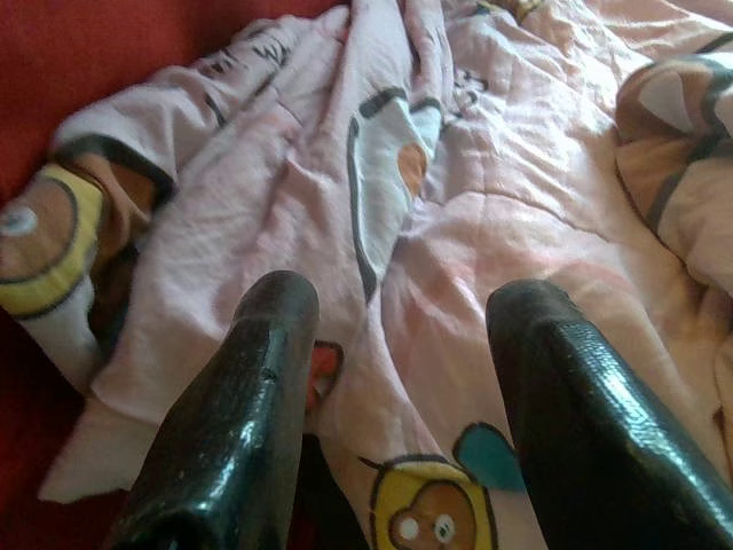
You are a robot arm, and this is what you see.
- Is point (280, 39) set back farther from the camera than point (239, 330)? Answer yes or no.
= yes
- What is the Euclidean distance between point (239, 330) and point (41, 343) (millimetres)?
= 152
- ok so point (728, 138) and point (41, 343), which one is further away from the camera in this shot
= point (728, 138)
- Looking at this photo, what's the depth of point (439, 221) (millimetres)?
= 274
